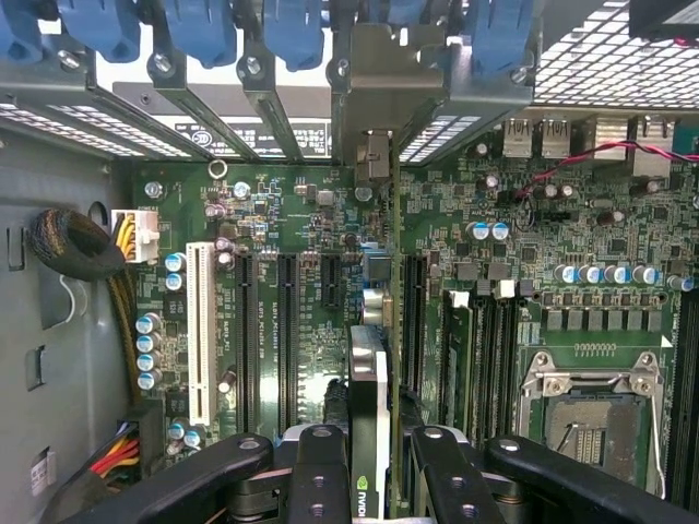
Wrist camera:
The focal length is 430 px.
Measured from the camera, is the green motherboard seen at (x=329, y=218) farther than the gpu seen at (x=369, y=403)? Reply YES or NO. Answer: YES
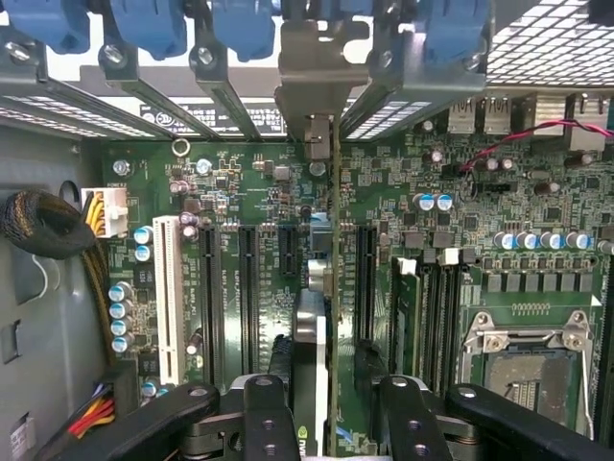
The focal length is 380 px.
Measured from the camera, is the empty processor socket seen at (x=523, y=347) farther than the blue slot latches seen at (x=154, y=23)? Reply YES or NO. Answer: YES
